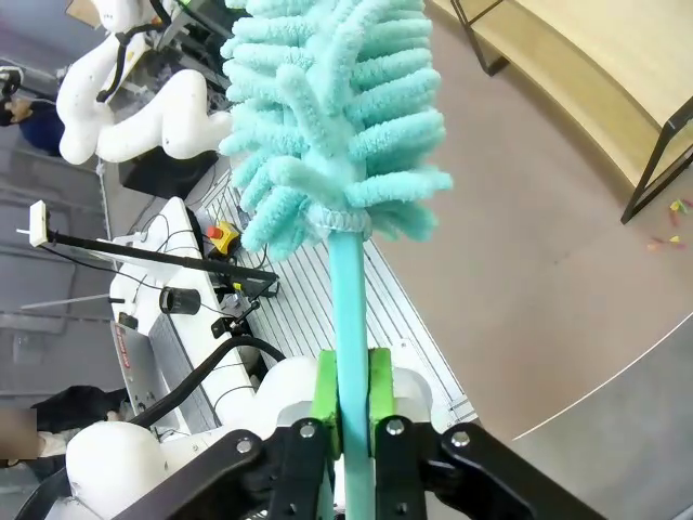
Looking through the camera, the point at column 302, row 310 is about 1.052 meters away.
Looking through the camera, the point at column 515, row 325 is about 0.637 meters away.
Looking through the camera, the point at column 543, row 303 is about 0.616 meters away.
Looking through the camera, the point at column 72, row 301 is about 2.796 meters away.
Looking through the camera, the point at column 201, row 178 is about 2.646 meters away.
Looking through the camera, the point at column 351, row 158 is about 0.120 meters away.
